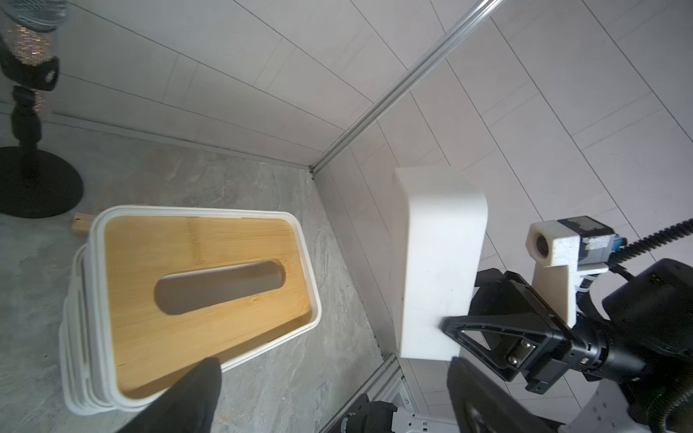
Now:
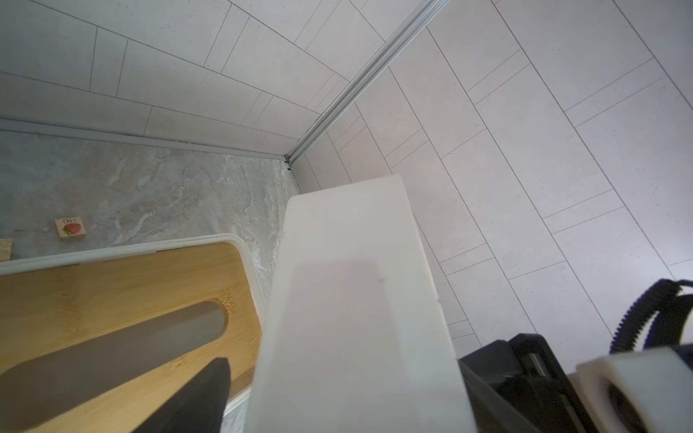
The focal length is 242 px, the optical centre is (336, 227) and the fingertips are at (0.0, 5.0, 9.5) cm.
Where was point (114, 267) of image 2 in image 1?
[218, 223]
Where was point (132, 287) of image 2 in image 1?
[227, 239]
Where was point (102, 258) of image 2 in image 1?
[211, 216]
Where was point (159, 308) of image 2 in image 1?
[243, 257]
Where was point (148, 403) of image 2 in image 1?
[238, 320]
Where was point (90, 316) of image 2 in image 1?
[206, 253]
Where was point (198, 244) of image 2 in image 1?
[266, 218]
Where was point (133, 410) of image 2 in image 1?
[229, 321]
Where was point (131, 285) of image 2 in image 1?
[227, 237]
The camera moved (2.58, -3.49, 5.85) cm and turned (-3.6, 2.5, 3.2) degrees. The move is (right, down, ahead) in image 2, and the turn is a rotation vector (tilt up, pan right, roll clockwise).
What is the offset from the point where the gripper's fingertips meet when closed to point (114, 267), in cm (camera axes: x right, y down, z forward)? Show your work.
Match in image 1: (218, 223)
Lens distortion: small
Corrected for the turn = (218, 223) rotated by (3.6, -2.5, -3.2) degrees = (204, 215)
Disparity in x = 204 - 114 = 90 px
Pixels from centre = 204 - 336 = -132 px
Depth = (focal length * move right - pixels from centre * move ahead) / disparity = (242 * 2.58 - (-132) * 5.85) / 90 = (624.36 - (-772.2)) / 90 = 1396.56 / 90 = 15.5 cm
Right of the camera ~ -14.2 cm
Down from the camera ~ 2.4 cm
From the fingertips = (right, down, depth) - fingertips = (-14.2, 2.4, 15.5) - (0.0, 5.0, 9.5) = (-14.2, -2.6, 6.0) cm
Between the fingers? no
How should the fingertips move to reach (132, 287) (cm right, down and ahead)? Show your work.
Match in image 1: (227, 239)
Lens distortion: small
Corrected for the turn = (227, 239) rotated by (3.6, -2.5, -3.2) degrees = (215, 230)
Disparity in x = 215 - 132 = 83 px
Pixels from centre = 215 - 336 = -121 px
Depth = (focal length * move right - pixels from centre * move ahead) / disparity = (242 * 2.58 - (-121) * 5.85) / 83 = (624.36 - (-707.85)) / 83 = 1332.21 / 83 = 16.1 cm
Right of the camera ~ -13.6 cm
Down from the camera ~ 3.7 cm
From the fingertips = (right, down, depth) - fingertips = (-13.6, 3.7, 16.1) - (0.0, 5.0, 9.5) = (-13.6, -1.3, 6.6) cm
Between the fingers? no
